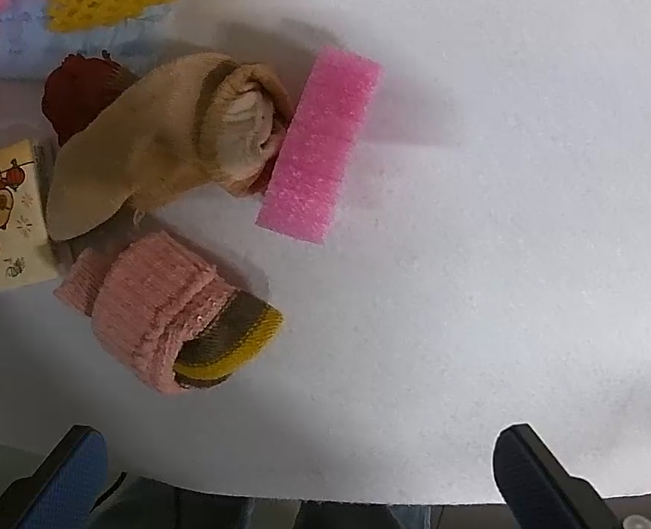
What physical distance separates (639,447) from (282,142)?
263 millimetres

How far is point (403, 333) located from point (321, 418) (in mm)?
61

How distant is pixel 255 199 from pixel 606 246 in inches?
6.74

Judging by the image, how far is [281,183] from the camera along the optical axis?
158 millimetres

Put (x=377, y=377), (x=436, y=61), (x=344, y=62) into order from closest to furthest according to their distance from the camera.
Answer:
(x=344, y=62), (x=436, y=61), (x=377, y=377)

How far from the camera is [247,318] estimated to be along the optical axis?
184 millimetres

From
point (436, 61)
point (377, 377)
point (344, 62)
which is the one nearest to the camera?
point (344, 62)

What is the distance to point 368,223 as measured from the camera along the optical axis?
0.672 feet

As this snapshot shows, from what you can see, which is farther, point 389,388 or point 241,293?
point 389,388

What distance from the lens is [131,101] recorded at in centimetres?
15.3

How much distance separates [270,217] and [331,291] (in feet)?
0.208

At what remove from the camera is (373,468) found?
0.230 meters

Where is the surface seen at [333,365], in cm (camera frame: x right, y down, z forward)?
(0.4, 4.9, 22.0)

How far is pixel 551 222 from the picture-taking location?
0.198m

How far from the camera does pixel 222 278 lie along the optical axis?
0.216 m

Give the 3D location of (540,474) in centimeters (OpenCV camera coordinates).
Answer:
(4.5, 4.2, 8.0)

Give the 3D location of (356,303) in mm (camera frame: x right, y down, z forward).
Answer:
(15, 18, 213)

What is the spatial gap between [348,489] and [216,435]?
79 millimetres

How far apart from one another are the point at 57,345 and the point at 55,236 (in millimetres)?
80

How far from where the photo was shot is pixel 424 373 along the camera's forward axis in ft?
0.711

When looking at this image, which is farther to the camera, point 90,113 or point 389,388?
point 389,388

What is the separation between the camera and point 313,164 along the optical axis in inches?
6.12
